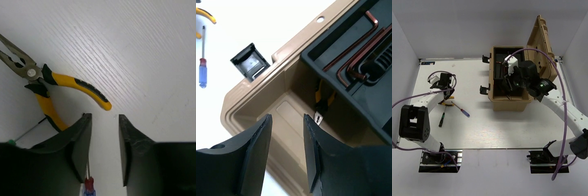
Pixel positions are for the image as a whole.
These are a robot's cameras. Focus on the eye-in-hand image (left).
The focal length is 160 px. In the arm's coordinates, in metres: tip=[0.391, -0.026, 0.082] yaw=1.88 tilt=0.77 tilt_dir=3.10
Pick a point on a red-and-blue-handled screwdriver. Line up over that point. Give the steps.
Red-and-blue-handled screwdriver: at (90, 185)
Where the gripper would land: (90, 103)
Error right in the image ~ -0.004 m
Error up in the image ~ -0.120 m
Image right, in the arm's axes = (cos(yaw), sin(yaw)) = (cos(1.88), sin(1.88)) = (-0.304, 0.953)
Image up, in the arm's axes = (-sin(yaw), cos(yaw)) = (-0.953, -0.304)
Move = error right * image right + error up * image up = -0.004 * (-0.304, 0.953) + (-0.120) * (-0.953, -0.304) = (0.116, 0.033) m
Goal = tip + move = (0.391, -0.026) + (0.116, 0.033) = (0.507, 0.007) m
Length of the move = sqrt(0.116**2 + 0.033**2) = 0.121 m
Already lined up (within 0.02 m)? 0.121 >= 0.02, so no
